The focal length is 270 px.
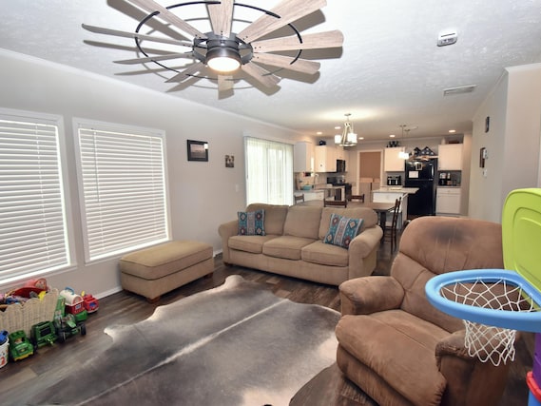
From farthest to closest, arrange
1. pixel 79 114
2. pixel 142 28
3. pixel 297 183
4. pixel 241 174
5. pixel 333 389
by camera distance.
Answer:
pixel 297 183 → pixel 241 174 → pixel 79 114 → pixel 142 28 → pixel 333 389

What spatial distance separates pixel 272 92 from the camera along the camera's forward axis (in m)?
3.69

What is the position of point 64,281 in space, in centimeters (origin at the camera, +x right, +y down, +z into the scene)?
(-219, 84, 291)

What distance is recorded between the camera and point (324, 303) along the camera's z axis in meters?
2.96

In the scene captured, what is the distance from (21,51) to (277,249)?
10.9 ft

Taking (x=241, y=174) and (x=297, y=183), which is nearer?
(x=241, y=174)

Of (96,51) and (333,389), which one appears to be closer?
(333,389)

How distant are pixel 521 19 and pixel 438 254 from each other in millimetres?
1832

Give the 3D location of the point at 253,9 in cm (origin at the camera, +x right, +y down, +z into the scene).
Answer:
(-12, -133, 187)

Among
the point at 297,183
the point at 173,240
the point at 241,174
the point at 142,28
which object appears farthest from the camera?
the point at 297,183

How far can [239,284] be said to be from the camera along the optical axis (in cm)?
347

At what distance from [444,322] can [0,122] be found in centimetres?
392

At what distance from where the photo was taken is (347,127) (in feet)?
16.1

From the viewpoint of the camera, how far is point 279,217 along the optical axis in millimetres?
4350

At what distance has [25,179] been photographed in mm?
2618

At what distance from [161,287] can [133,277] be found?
39 cm

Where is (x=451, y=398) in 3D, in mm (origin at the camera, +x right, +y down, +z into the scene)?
(830, 900, 1235)

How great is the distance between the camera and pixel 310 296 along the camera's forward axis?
3156mm

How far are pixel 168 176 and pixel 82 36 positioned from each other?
1993 mm

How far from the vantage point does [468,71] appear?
9.78 ft

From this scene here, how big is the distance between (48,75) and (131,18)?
4.63ft

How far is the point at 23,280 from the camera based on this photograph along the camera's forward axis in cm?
264

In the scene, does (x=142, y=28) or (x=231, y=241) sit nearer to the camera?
(x=142, y=28)
